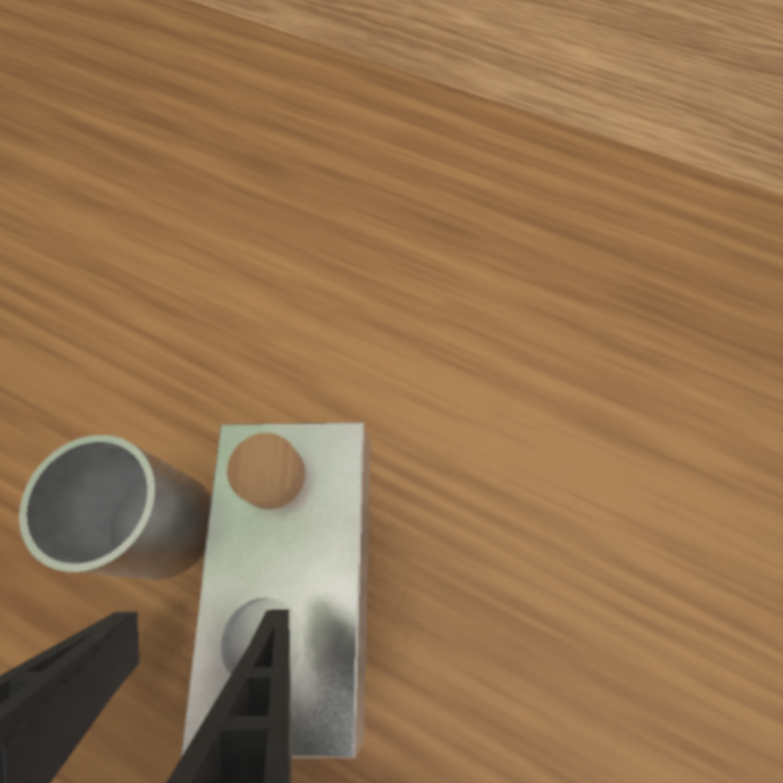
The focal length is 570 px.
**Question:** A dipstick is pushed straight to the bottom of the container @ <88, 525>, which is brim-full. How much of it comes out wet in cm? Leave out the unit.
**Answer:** 3.6

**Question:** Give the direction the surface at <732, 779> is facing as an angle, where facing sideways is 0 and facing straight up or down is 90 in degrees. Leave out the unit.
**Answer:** 90

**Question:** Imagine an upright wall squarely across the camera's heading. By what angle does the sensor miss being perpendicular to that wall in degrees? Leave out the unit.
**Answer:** 21

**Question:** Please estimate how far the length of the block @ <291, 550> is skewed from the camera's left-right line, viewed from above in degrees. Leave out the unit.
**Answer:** 90

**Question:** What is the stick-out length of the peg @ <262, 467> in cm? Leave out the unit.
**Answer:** 0.9

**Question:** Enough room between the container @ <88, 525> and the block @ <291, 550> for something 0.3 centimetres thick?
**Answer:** yes

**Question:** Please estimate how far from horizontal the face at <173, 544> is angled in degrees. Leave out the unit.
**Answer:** 90

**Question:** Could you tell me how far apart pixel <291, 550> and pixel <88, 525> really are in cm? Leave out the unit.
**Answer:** 5.7

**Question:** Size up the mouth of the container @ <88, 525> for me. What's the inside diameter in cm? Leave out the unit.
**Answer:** 2.8

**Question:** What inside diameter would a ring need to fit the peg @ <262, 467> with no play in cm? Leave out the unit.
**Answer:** 1.8

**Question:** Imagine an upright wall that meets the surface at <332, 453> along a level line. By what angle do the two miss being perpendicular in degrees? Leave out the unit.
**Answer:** 0

